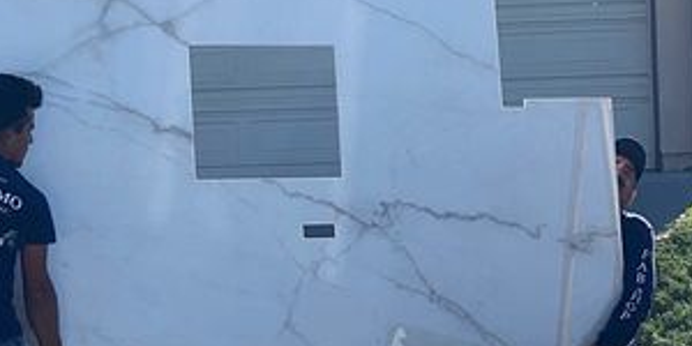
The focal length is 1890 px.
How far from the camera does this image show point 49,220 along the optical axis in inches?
226

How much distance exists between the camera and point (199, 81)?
1440 centimetres

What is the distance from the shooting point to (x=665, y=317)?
8.74 meters

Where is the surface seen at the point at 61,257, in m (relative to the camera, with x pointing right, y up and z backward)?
(-0.90, -0.27, -6.00)

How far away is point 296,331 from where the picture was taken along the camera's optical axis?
6.11 meters

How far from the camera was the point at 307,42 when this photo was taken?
607 cm

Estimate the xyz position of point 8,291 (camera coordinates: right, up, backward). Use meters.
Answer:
(-1.03, -0.36, -5.79)

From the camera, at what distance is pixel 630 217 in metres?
6.25

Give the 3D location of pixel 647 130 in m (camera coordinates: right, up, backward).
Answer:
(2.34, 0.33, -14.65)

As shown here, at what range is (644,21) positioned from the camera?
14589mm

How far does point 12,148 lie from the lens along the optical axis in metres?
5.74

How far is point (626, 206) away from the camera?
631cm
